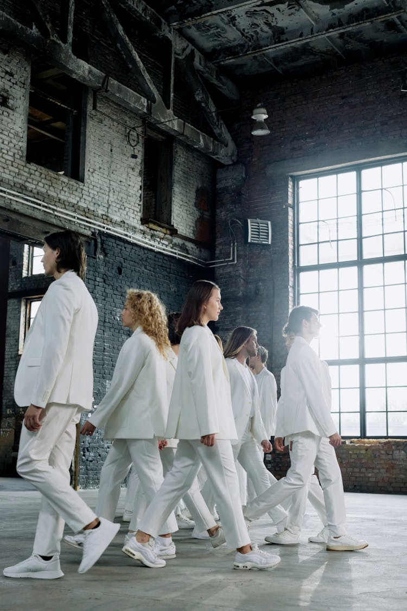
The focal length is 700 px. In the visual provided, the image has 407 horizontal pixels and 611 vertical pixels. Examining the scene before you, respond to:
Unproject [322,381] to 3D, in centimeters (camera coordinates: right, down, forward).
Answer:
(88, 56, 516)

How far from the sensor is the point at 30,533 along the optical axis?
5289 mm

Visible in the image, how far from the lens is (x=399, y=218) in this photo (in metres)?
12.7

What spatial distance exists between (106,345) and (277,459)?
3.85 m

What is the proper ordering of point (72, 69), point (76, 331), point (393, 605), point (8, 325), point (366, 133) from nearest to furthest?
1. point (393, 605)
2. point (76, 331)
3. point (72, 69)
4. point (366, 133)
5. point (8, 325)

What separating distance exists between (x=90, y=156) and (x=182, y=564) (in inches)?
339

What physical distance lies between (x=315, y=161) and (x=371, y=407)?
4700mm

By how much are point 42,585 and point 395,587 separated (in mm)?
1658

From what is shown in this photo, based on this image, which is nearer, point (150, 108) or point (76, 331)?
point (76, 331)

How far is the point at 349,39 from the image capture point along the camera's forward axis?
12562mm

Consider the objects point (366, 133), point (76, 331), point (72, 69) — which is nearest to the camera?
point (76, 331)

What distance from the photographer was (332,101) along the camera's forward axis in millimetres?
13289

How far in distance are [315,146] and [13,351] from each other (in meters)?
7.85

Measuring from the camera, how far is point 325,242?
525 inches

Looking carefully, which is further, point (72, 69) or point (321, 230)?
point (321, 230)

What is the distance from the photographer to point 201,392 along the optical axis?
3.83 meters

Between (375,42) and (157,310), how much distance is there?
9.89 meters

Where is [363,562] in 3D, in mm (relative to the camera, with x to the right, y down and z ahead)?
(945, 1517, 4141)

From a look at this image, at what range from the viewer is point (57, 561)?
3400 mm

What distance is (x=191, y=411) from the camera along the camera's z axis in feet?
12.8

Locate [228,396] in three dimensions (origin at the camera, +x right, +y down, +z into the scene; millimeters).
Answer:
(143, 528, 4059)

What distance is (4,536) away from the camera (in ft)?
16.4

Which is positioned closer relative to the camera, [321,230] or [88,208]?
[88,208]
